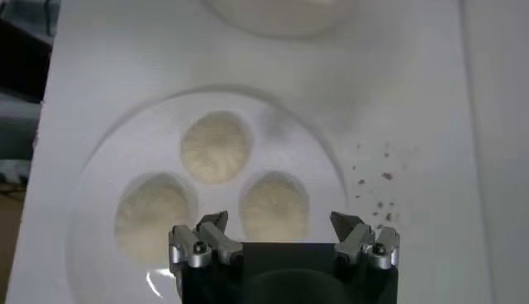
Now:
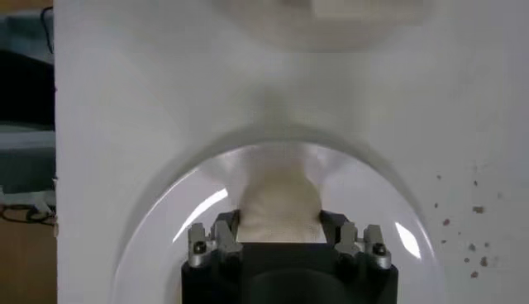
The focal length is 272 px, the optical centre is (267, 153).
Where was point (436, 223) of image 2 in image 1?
[353, 182]
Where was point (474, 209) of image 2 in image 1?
[384, 175]
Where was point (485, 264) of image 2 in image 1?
[389, 219]
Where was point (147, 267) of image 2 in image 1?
[109, 178]
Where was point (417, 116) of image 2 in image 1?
[345, 97]
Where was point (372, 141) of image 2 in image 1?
[307, 111]
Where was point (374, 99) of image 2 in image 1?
[312, 79]
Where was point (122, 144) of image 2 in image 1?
[105, 85]
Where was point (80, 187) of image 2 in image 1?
[63, 114]
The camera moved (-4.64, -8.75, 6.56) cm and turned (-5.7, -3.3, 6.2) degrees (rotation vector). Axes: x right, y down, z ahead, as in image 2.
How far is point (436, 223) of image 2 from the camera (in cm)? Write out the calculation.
Same point in image 1: (353, 182)
Lens distortion: small
With the camera's turn undone = (353, 182) rotated by (5.7, 3.3, -6.2) degrees = (371, 145)
Disparity in y = 145 - 223 = -78 px
Pixels from centre = 145 - 153 = -8 px
Depth = (focal length · move down - pixels from centre · move ahead) / disparity = (272 · (-8.75) - (-8) · 6.56) / (-78) = (-2380 - (-52.48)) / (-78) = -2327.52 / (-78) = 29.8 cm
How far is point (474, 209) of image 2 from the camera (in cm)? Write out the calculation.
Same point in image 1: (384, 175)
Lens distortion: small
With the camera's turn undone = (384, 175) rotated by (5.7, 3.3, -6.2) degrees = (403, 134)
Disparity in y = 134 - 209 = -75 px
Pixels from centre = 134 - 153 = -19 px
Depth = (focal length · move down - pixels from centre · move ahead) / disparity = (272 · (-8.75) - (-19) · 6.56) / (-75) = (-2380 - (-124.64)) / (-75) = -2255.36 / (-75) = 30.1 cm
